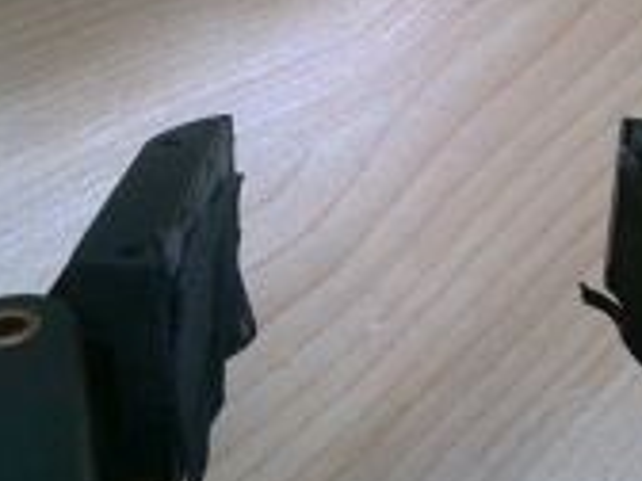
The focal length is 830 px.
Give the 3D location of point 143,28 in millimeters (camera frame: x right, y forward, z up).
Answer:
(-35, 164, 43)

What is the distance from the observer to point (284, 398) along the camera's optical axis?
0.154 meters

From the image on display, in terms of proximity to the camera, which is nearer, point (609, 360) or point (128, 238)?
point (128, 238)

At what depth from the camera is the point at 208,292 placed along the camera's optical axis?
0.089 meters

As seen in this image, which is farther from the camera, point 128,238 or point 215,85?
point 215,85

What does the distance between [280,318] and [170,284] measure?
0.081 metres

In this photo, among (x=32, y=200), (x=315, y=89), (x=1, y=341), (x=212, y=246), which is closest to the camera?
(x=1, y=341)

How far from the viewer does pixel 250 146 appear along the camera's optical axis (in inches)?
6.47

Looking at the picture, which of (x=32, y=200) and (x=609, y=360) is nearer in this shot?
(x=32, y=200)

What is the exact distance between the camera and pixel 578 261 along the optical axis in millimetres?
181

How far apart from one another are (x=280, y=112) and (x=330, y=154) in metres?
0.013

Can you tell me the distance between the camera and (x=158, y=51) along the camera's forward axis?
16.4cm

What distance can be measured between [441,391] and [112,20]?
0.319 ft

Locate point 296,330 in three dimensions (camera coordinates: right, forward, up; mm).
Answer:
(-5, 158, -17)

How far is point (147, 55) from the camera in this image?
0.163 meters

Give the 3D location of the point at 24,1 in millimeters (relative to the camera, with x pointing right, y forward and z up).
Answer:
(-57, 158, 46)

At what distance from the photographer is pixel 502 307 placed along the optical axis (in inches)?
6.78

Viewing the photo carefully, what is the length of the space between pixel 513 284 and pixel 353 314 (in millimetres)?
37

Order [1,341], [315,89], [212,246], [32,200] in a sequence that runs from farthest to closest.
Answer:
[315,89], [32,200], [212,246], [1,341]

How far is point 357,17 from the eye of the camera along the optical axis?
18.0 centimetres

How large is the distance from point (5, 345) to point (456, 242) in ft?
0.382

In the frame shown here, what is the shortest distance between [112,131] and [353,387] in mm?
66

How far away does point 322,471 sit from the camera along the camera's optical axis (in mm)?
152
